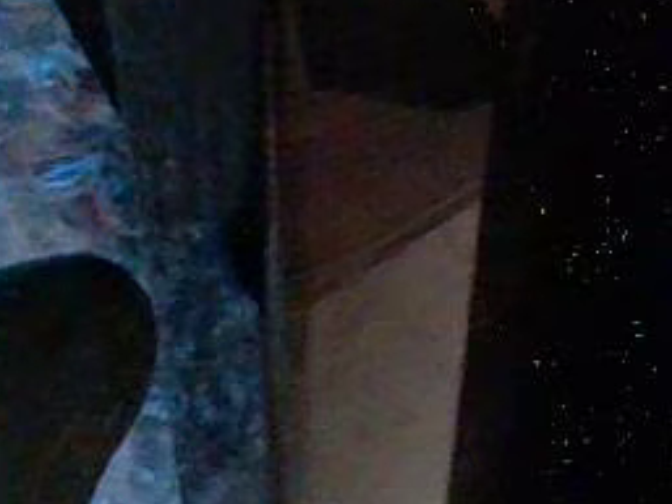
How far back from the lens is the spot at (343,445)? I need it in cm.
10.4 centimeters
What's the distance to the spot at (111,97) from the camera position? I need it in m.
0.114 meters
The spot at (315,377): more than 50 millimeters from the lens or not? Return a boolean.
True
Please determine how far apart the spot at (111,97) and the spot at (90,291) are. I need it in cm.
3.1 centimeters
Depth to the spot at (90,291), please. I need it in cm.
9.1 centimeters
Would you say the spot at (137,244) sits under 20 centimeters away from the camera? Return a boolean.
True
